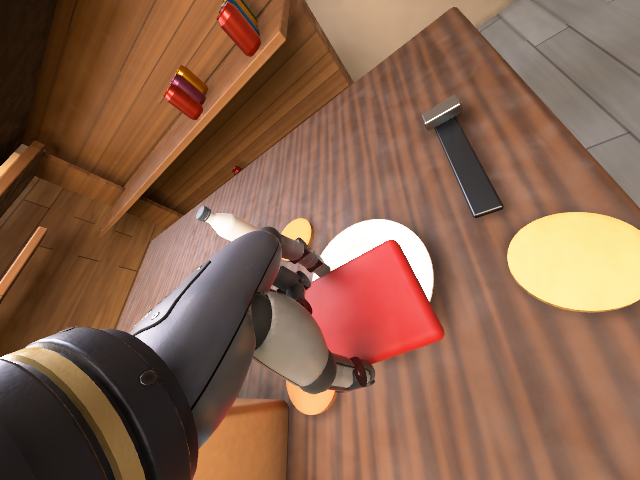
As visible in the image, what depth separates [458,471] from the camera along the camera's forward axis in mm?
202

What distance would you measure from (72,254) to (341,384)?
1.867 metres

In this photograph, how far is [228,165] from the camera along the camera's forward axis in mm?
1407

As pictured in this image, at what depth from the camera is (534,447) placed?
0.596 feet

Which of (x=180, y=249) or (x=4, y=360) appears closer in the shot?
(x=4, y=360)

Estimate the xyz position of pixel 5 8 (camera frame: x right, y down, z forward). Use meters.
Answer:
(-0.807, -0.594, 0.599)

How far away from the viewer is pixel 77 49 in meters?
0.901

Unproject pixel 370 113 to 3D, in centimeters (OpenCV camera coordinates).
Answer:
(10.2, -25.7, 47.4)

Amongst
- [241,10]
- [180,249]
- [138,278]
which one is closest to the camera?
[241,10]

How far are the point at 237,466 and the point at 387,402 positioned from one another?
0.173 m

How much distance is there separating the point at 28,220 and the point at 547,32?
2.740 metres

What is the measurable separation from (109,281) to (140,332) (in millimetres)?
1836

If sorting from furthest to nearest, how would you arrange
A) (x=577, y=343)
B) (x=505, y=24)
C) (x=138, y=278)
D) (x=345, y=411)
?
1. (x=505, y=24)
2. (x=138, y=278)
3. (x=345, y=411)
4. (x=577, y=343)

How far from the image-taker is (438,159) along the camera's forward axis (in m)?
0.335

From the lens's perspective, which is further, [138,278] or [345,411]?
[138,278]

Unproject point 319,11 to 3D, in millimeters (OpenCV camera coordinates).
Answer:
(-3, -1243, 1269)

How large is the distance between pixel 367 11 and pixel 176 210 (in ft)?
5.771

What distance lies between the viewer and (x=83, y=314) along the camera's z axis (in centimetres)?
129.0

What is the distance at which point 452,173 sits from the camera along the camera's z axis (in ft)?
1.027

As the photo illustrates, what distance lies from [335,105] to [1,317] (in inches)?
68.16

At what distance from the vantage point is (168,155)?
88.2 cm

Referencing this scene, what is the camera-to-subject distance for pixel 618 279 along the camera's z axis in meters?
0.181

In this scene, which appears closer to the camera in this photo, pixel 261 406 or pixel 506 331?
pixel 506 331
